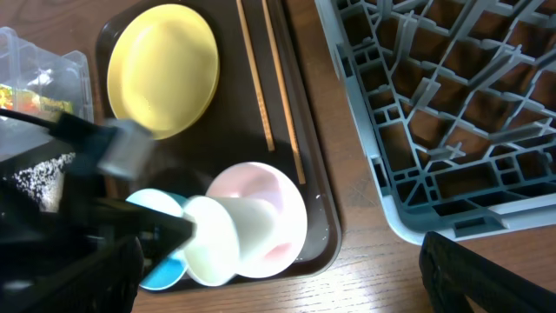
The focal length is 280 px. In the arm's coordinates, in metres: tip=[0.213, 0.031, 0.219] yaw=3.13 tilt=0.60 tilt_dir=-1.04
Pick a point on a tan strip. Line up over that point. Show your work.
Tan strip: pixel (265, 114)
Going straight down, the gripper lands at: (345, 202)
Error right in the image ≈ -0.092 m
Error up in the image ≈ 0.103 m
Image right, in the arm's axes = (cos(yaw), sin(yaw)) = (cos(3.13), sin(3.13)) = (-1.000, 0.012)
Image up, in the arm's axes = (-sin(yaw), cos(yaw)) = (-0.012, -1.000)
Move = error right × image right + error up × image up = -0.092 × (-1.000, 0.012) + 0.103 × (-0.012, -1.000) = (0.091, -0.104) m
New position = tip + move = (0.213, 0.031) + (0.091, -0.104) = (0.304, -0.073) m
Length of the move = √(0.091² + (-0.104)²) = 0.138 m
Lined up already (within 0.02 m)? 0.138 ≥ 0.02, so no
